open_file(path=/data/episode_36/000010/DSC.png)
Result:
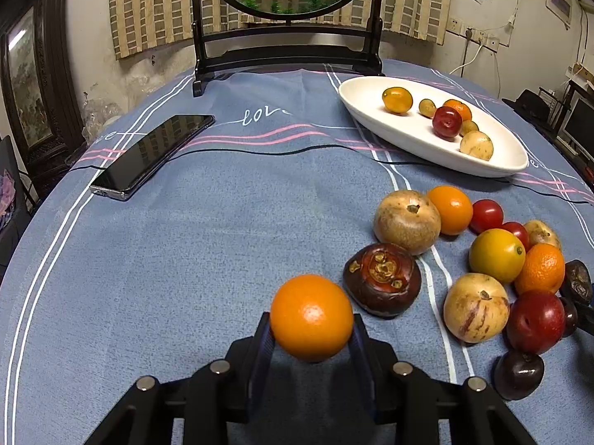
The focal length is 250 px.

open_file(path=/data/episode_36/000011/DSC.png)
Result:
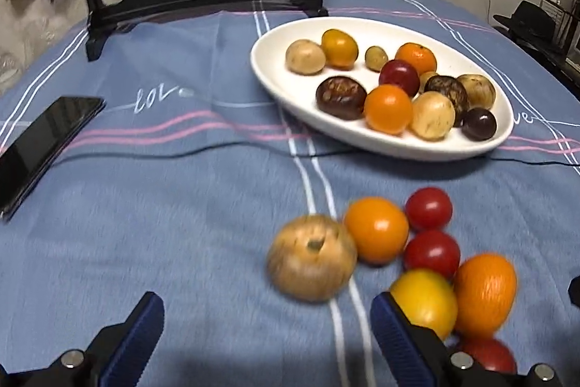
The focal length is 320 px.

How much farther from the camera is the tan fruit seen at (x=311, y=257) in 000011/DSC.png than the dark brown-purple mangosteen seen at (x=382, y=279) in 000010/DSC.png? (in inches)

0.9 inches.

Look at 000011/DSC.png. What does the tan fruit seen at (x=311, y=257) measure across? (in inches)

1.6 inches.

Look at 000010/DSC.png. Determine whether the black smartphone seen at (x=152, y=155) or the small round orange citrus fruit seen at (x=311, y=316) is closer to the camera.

The small round orange citrus fruit.

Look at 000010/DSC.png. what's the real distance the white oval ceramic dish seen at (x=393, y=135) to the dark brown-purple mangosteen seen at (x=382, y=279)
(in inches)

5.8 inches.

